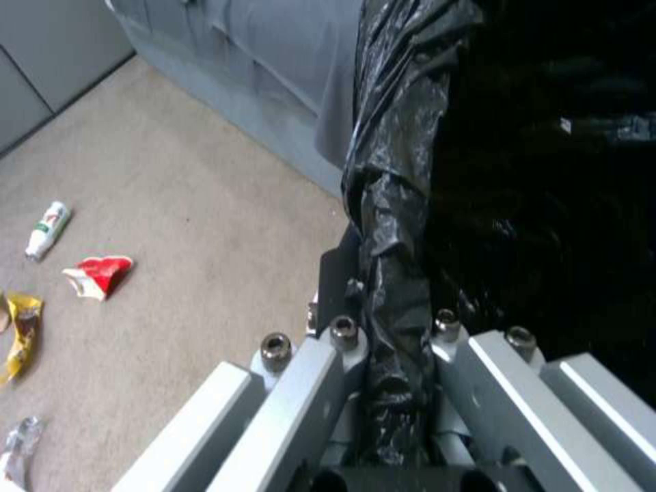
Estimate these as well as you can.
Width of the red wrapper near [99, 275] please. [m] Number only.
0.089
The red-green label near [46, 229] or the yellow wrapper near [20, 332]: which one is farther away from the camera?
red-green label
